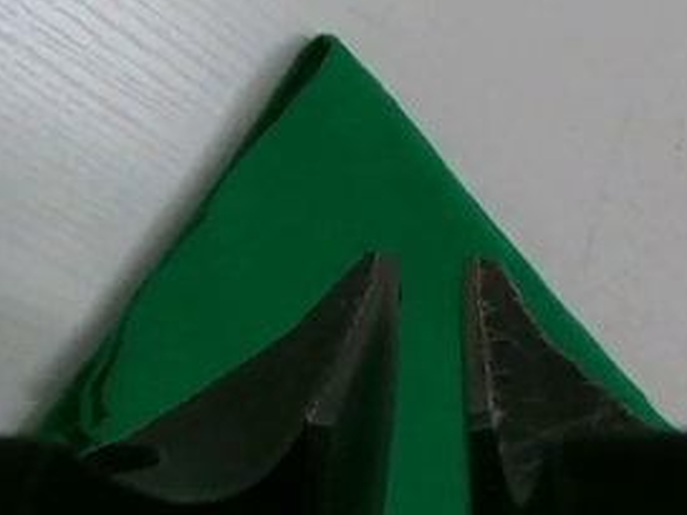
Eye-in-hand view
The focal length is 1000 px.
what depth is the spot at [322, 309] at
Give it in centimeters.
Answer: 12.0 centimeters
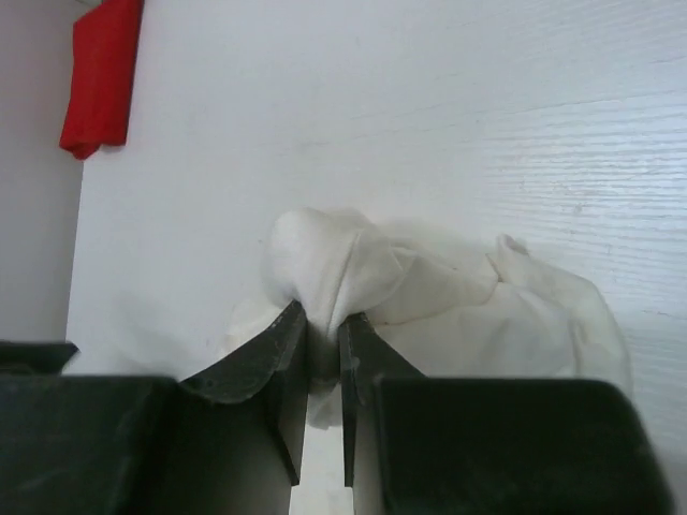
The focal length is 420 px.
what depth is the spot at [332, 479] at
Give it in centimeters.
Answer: 29.1 centimeters
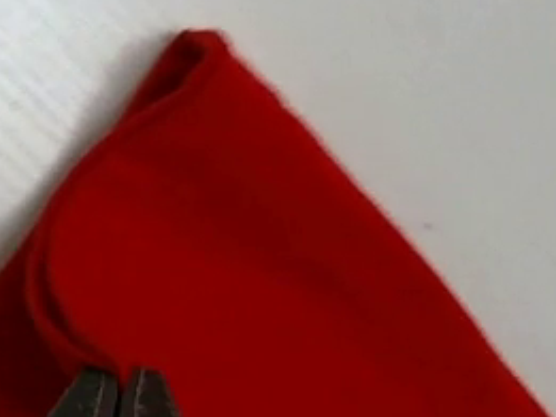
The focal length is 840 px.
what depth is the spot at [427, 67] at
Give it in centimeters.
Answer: 24.6 centimeters
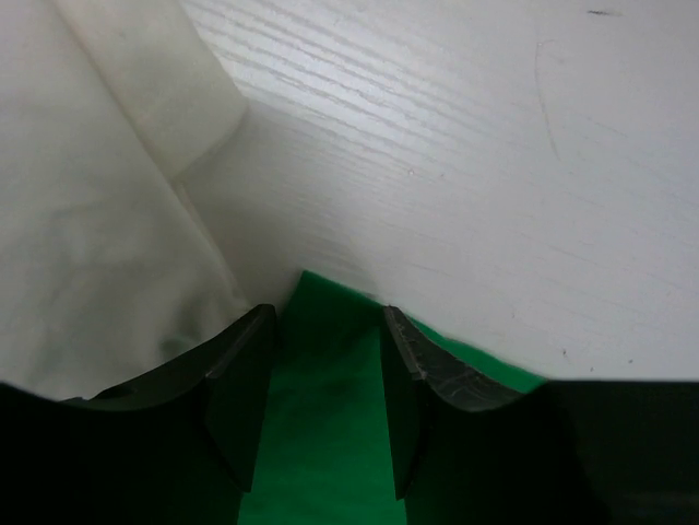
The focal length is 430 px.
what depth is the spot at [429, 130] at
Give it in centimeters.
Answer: 14.3 centimeters
